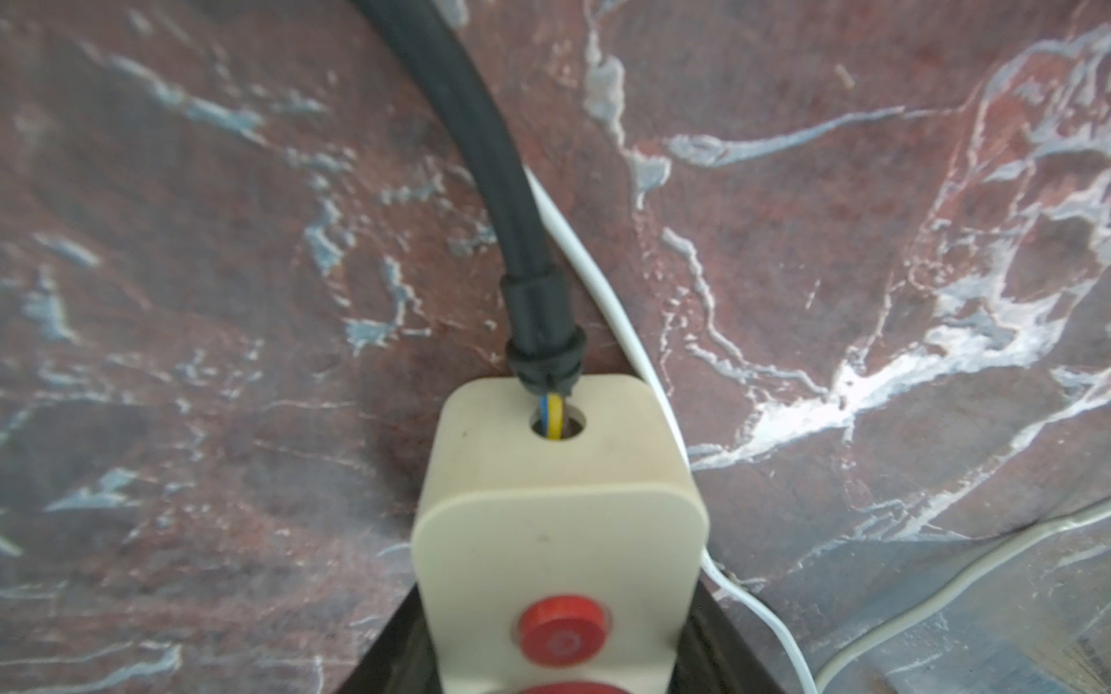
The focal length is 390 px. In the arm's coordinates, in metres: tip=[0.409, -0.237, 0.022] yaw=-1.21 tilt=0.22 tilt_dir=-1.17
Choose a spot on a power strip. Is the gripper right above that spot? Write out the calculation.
Power strip: pixel (559, 541)
Going straight down, the gripper lands at: (554, 565)
Offset right in the picture ≈ -0.004 m
Offset up in the picture ≈ 0.034 m
Picture right, in the arm's axes = (cos(yaw), sin(yaw)) = (cos(-1.21), sin(-1.21)) = (0.353, -0.936)
Picture up, in the arm's axes = (-sin(yaw), cos(yaw)) = (0.936, 0.353)
Move = offset right * picture right + offset up * picture up = -0.004 * (0.353, -0.936) + 0.034 * (0.936, 0.353) = (0.030, 0.016) m
Target = tip + move = (0.409, -0.237) + (0.030, 0.016) = (0.439, -0.221) m
Length of the move = sqrt(0.030^2 + 0.016^2) = 0.034 m
Lined up (within 0.02 m)? 0.034 >= 0.02, so no
